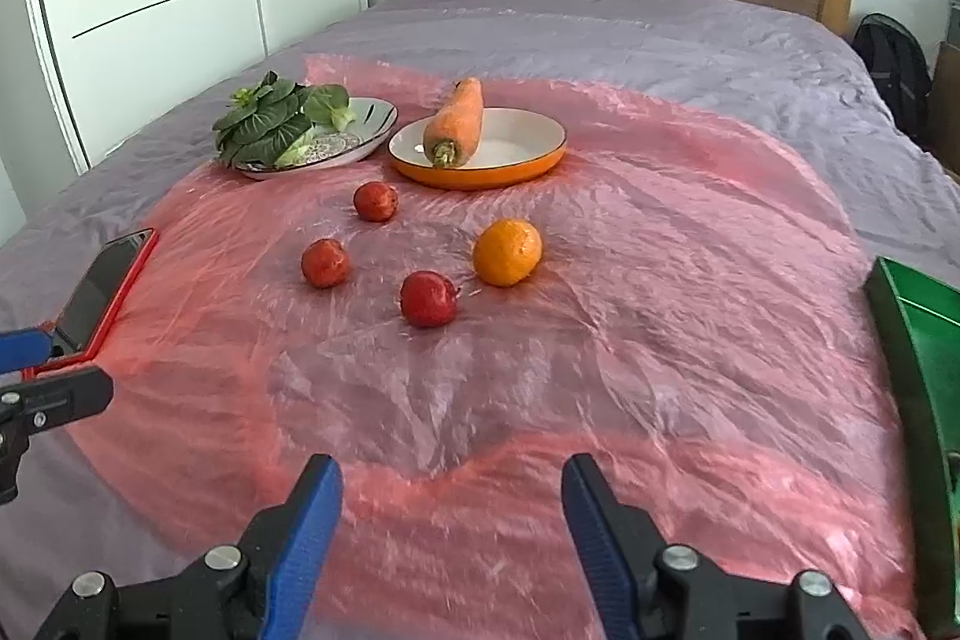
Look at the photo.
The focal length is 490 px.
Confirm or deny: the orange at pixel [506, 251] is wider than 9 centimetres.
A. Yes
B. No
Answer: B
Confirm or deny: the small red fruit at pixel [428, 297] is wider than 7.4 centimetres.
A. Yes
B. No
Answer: B
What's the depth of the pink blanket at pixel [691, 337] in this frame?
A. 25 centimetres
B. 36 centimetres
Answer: A
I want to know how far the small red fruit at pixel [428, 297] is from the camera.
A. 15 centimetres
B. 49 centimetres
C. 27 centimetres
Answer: C
